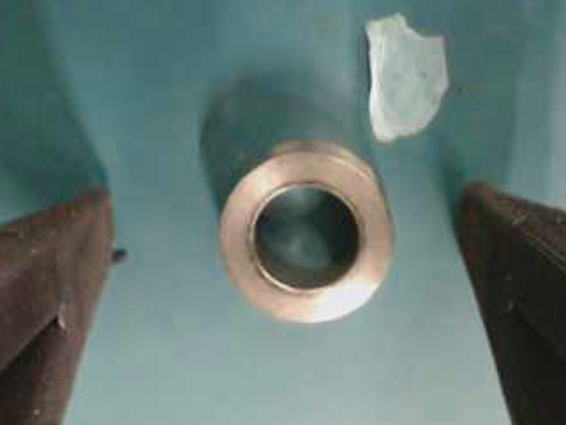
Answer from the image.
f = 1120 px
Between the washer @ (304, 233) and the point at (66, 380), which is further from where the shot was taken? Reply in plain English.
As for the point at (66, 380) and the washer @ (304, 233), the farther away is the washer @ (304, 233).
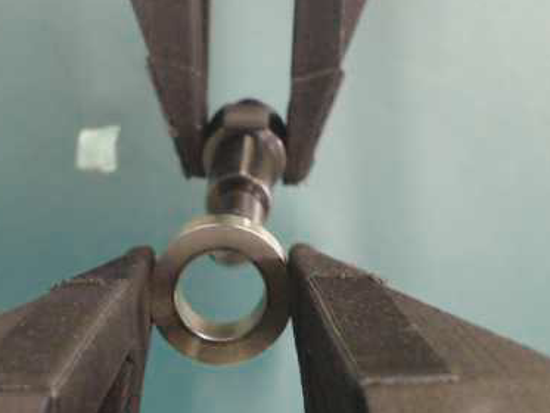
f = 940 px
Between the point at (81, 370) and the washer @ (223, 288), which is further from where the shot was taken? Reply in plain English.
As for the washer @ (223, 288) and the point at (81, 370), the farther away is the washer @ (223, 288).
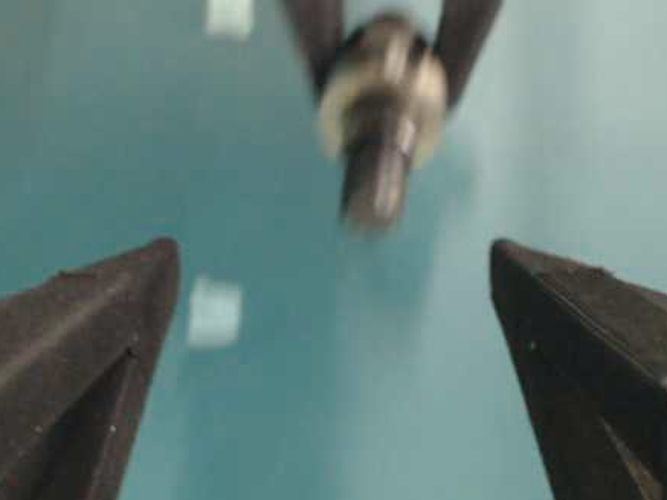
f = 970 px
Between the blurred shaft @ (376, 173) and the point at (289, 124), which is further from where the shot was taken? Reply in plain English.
As for the point at (289, 124) and the blurred shaft @ (376, 173), the farther away is the point at (289, 124).
